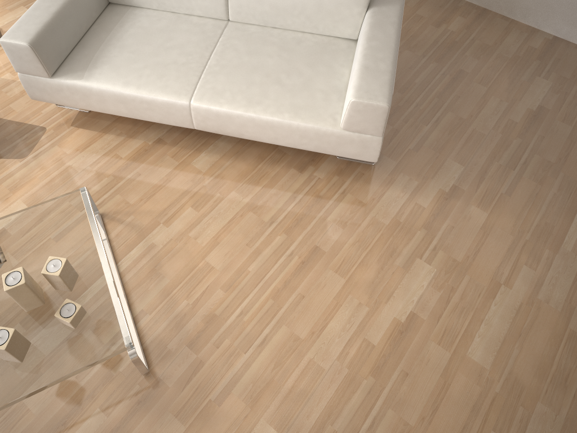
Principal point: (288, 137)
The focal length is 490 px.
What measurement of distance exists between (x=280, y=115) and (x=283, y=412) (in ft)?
3.83

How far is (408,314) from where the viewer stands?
2014mm

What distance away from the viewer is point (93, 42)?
2488mm

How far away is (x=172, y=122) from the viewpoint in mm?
2379

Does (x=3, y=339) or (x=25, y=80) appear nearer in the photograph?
(x=3, y=339)

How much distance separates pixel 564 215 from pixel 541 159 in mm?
336

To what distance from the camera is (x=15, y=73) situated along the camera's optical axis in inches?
115

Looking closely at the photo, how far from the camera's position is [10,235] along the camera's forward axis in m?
1.95

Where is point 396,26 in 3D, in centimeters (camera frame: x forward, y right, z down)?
(231, 51, -52)

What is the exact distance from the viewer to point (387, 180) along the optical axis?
245 centimetres

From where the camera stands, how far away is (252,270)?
2130mm

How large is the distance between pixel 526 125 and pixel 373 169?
924mm

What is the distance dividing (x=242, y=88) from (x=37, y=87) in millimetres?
1017

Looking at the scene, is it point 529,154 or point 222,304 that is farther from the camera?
point 529,154

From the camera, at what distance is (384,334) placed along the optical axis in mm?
1962

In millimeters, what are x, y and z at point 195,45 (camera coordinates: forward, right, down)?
(2472, -464, -458)

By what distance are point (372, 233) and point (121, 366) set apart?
117cm

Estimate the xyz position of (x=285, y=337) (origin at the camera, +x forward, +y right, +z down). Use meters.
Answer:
(1.95, -0.01, 0.79)

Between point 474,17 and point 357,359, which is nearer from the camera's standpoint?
point 357,359

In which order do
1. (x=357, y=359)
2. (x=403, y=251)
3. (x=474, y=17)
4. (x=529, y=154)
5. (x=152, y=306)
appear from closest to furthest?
(x=357, y=359) → (x=152, y=306) → (x=403, y=251) → (x=529, y=154) → (x=474, y=17)

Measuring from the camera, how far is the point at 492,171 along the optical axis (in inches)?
98.0

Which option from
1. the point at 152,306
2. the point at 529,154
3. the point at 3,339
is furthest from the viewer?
the point at 529,154

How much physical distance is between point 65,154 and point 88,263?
0.85 meters
